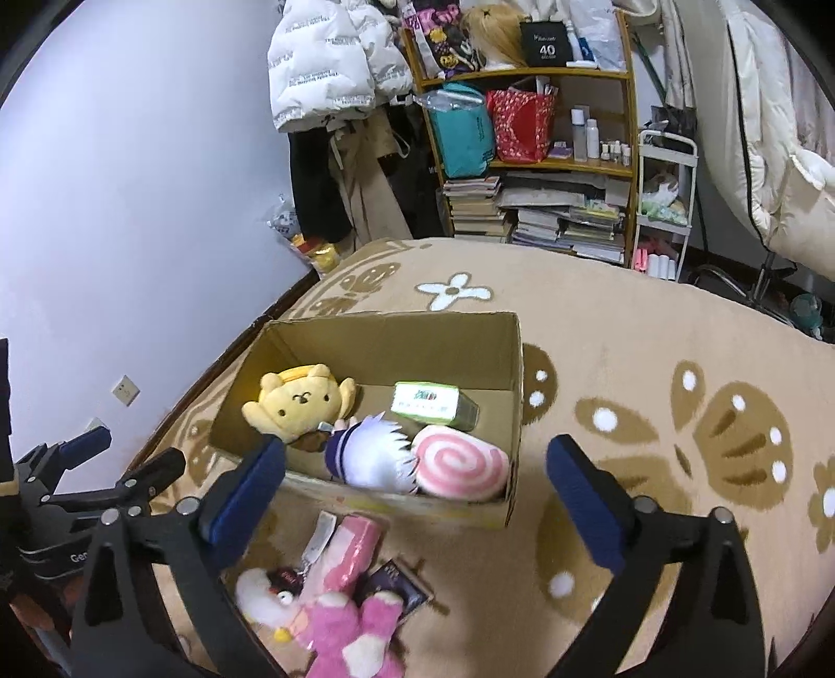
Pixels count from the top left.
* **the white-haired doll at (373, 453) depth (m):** 0.225
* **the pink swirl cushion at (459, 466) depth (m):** 0.222
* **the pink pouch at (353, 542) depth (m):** 0.224
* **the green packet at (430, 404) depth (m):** 0.241
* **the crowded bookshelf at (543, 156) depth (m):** 0.856
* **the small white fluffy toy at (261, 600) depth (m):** 0.181
